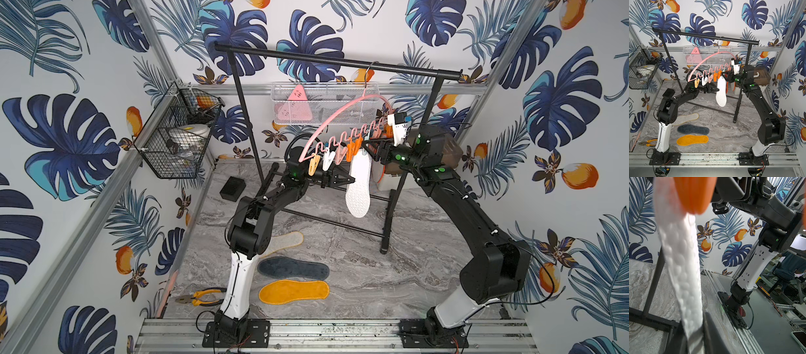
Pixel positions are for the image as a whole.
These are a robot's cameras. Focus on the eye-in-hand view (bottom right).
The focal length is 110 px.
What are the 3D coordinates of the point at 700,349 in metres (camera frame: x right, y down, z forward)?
(-0.012, 0.053, 0.074)

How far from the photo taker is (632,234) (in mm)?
471

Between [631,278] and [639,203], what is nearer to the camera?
[631,278]

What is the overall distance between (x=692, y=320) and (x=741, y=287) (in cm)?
47.7

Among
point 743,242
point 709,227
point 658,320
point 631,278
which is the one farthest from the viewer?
point 743,242

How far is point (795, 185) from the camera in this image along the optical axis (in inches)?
28.69

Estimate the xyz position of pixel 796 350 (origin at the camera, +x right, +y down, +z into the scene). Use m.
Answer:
(0.377, 0.392, 0.641)

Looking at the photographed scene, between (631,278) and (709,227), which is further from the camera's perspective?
(709,227)

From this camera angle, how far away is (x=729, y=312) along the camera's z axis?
56.9 cm

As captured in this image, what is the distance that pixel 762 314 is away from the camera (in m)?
0.76

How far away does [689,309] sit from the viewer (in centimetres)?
6.6

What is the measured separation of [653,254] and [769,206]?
591 millimetres

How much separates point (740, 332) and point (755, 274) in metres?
0.25

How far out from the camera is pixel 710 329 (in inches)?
2.86

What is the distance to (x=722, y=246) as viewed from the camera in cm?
75.5

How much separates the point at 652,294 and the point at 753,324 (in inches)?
21.19

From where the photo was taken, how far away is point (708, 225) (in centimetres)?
62.5

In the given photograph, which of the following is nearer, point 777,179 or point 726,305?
point 726,305

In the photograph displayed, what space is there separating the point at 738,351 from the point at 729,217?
24.26 inches

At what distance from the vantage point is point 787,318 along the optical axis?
0.90 metres

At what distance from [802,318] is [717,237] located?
2.947 feet

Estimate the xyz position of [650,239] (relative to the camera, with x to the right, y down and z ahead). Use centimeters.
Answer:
(-37.3, -13.5, 52.2)

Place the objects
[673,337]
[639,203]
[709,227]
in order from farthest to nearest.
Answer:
[709,227], [639,203], [673,337]
